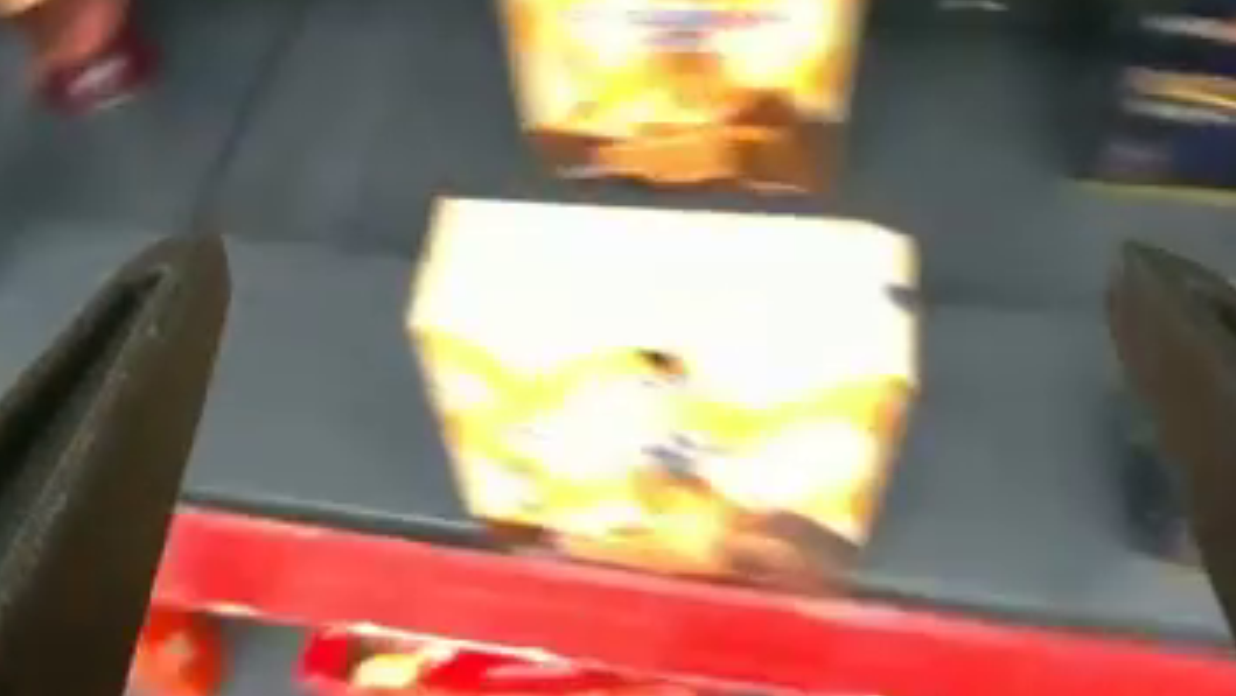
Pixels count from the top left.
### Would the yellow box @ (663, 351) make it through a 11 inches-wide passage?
Yes.

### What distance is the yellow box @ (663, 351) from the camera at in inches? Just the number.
10.7

